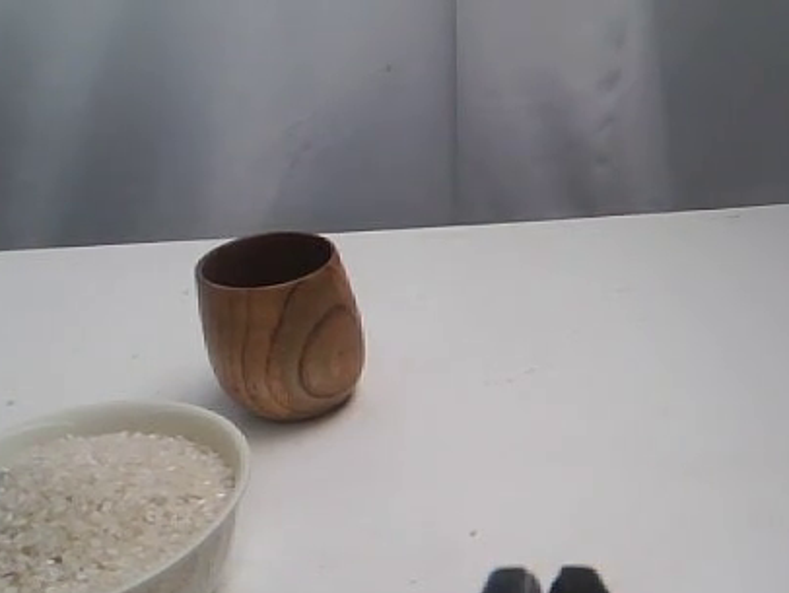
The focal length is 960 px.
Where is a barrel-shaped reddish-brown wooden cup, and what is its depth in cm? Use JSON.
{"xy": [280, 323], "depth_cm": 44.8}
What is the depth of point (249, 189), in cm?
86.5
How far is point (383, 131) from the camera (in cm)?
84.9
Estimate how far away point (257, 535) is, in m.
0.409
